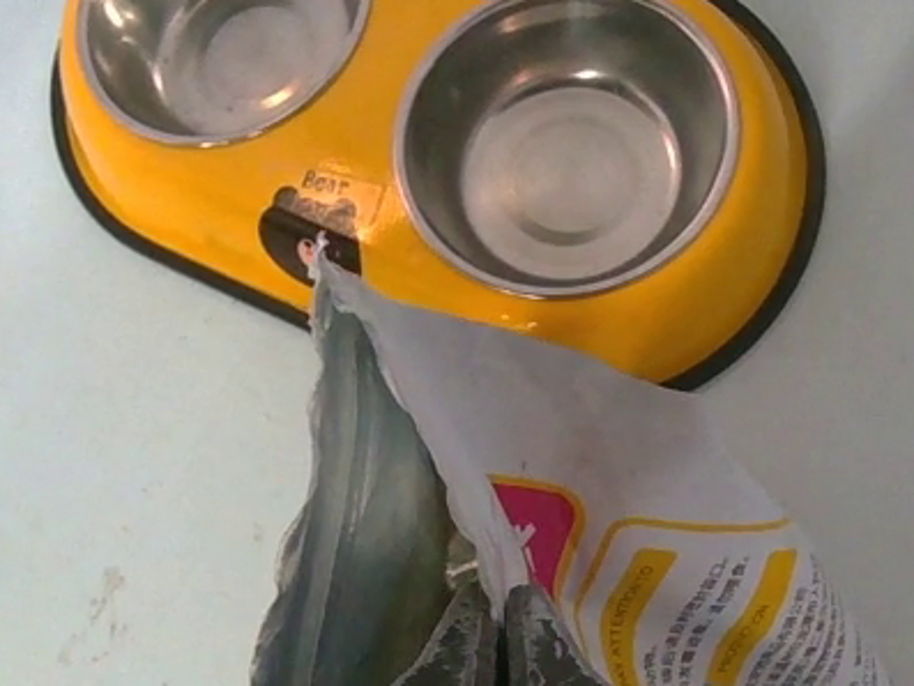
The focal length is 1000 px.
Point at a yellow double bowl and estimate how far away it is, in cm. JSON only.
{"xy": [480, 109], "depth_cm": 43.5}
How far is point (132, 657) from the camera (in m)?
0.435
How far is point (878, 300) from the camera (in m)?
0.412
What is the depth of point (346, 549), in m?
0.156
